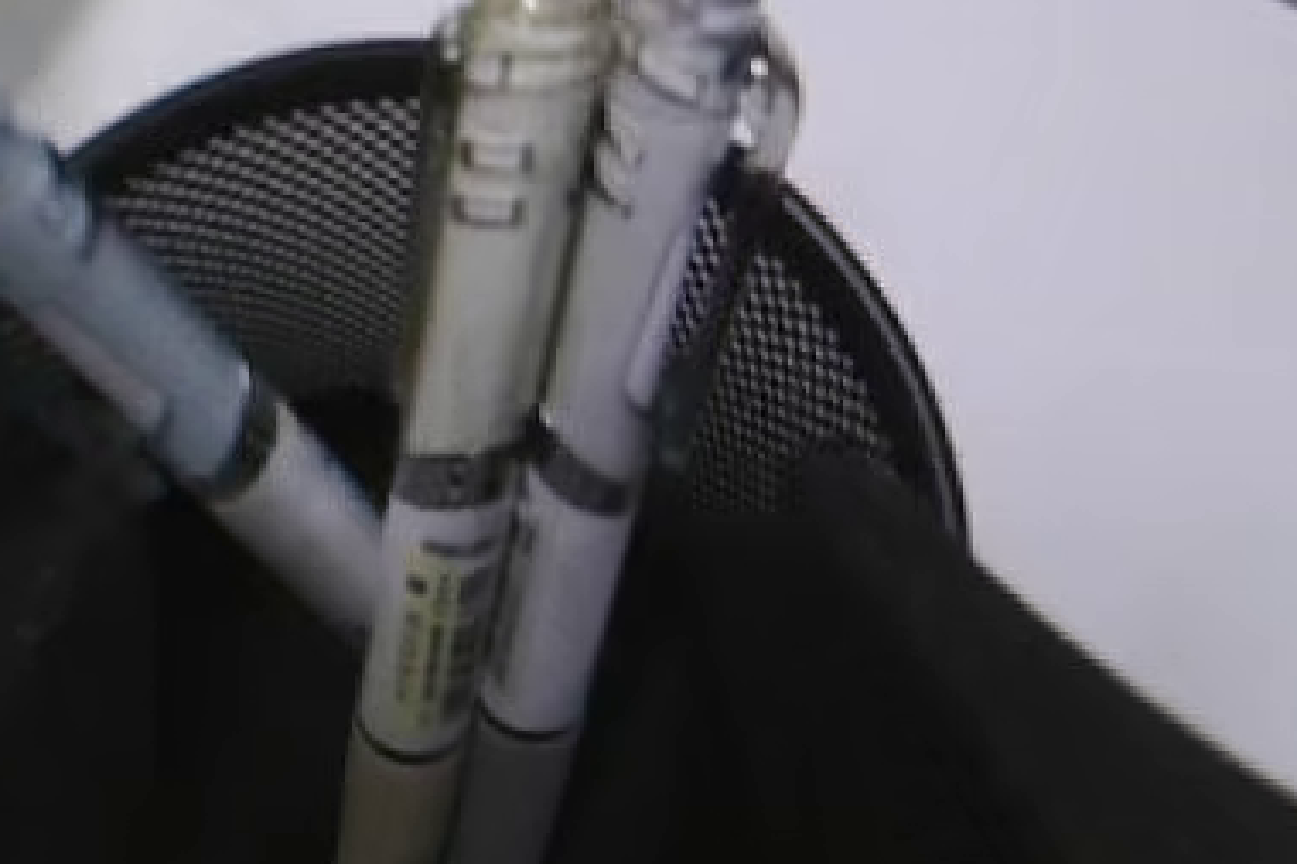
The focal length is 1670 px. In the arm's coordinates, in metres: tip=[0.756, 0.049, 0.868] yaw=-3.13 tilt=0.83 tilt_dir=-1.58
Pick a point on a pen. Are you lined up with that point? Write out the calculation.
Pen: at (523, 56)
Going straight down, the gripper lands at: (452, 644)
Gap right in the image: about 0.004 m
Gap up in the image: about 0.034 m
Image right, in the arm's axes = (cos(yaw), sin(yaw)) = (cos(-3.13), sin(-3.13)) = (-1.000, -0.012)
Image up, in the arm's axes = (-sin(yaw), cos(yaw)) = (0.012, -1.000)
Move = gap right * image right + gap up * image up = 0.004 * (-1.000, -0.012) + 0.034 * (0.012, -1.000) = (-0.004, -0.034) m
Target = tip + move = (0.756, 0.049) + (-0.004, -0.034) = (0.752, 0.015) m
Distance to move = sqrt((-0.004)^2 + (-0.034)^2) = 0.034 m
Lined up (within 0.02 m)? 0.034 >= 0.02, so no
